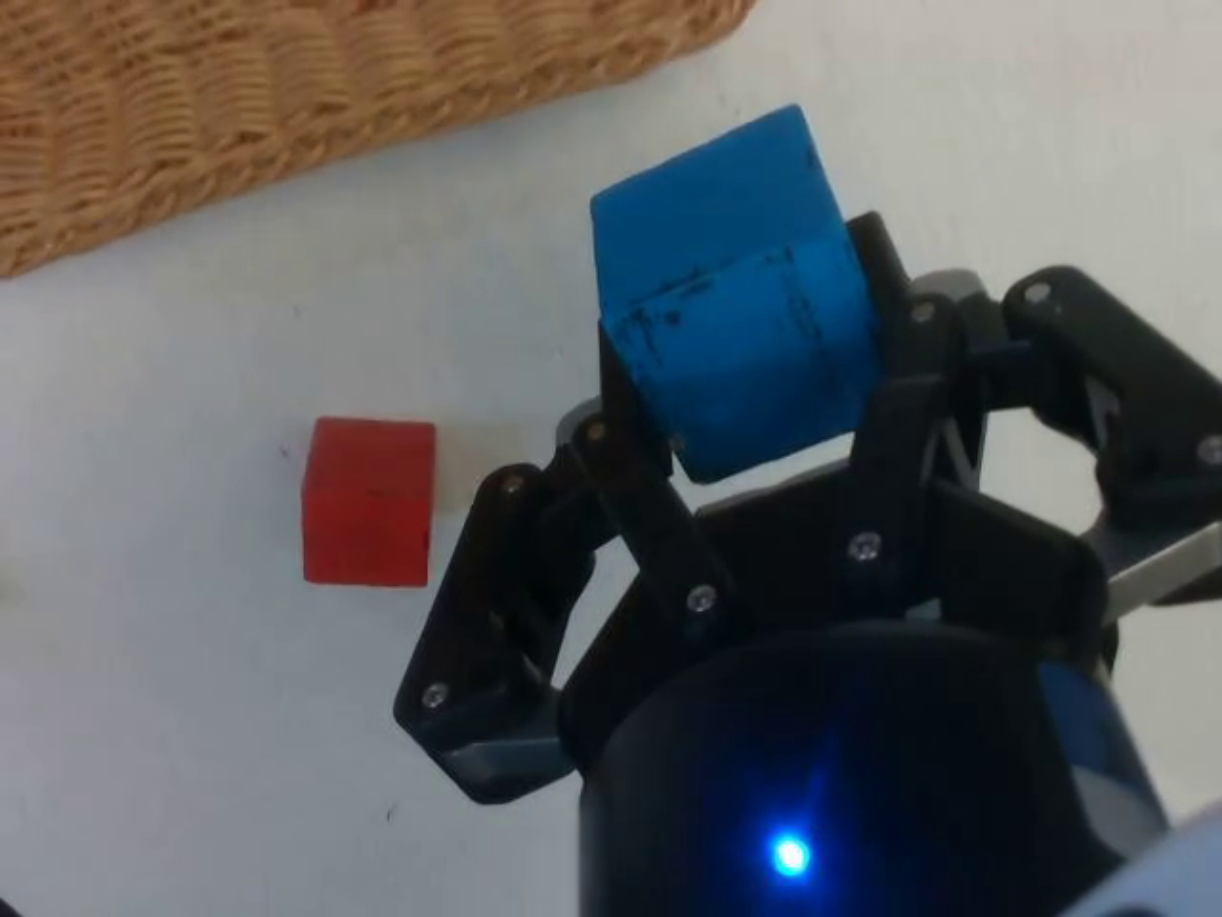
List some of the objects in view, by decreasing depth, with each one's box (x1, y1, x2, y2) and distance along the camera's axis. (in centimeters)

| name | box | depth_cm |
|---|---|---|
| red cube | [302, 418, 435, 586] | 44.4 |
| wicker basket | [0, 0, 754, 275] | 37.2 |

